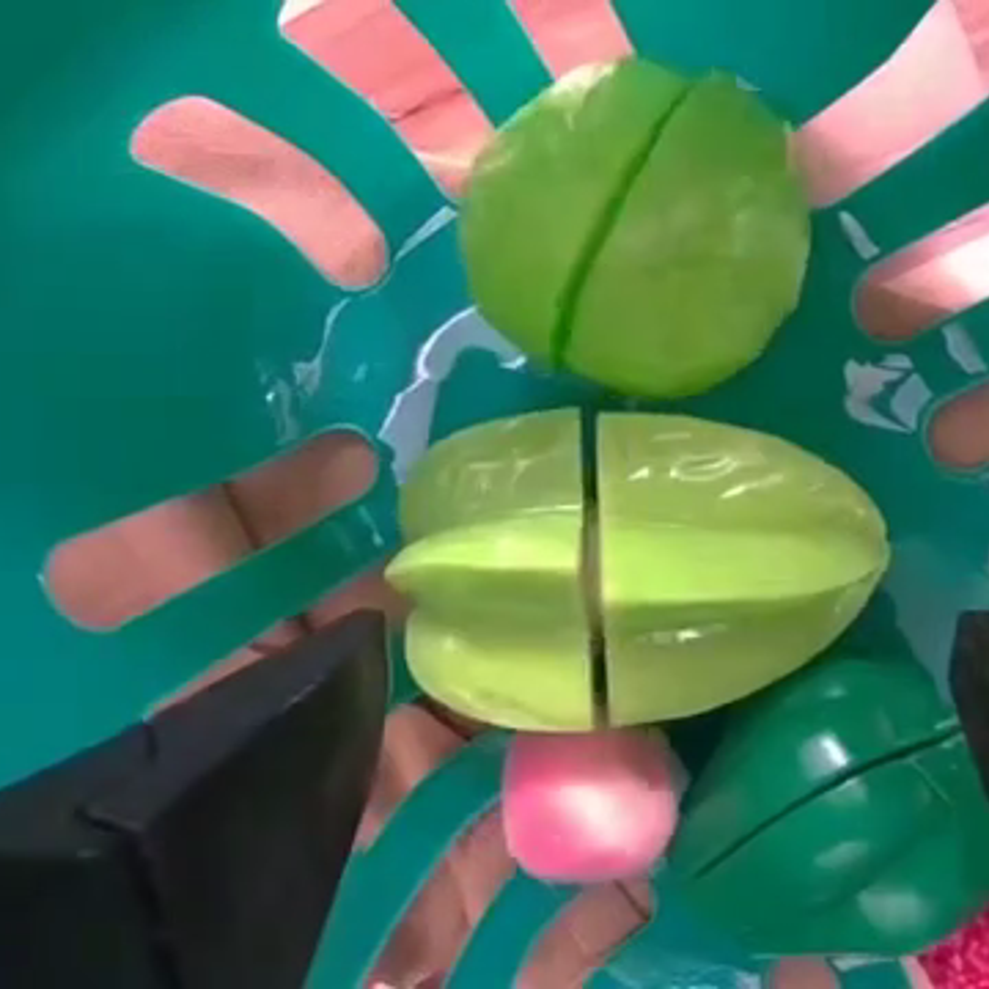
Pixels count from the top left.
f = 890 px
[INFO] shift to point the jaws at the round lime-green ball: Left: 1 cm; up: 5 cm.
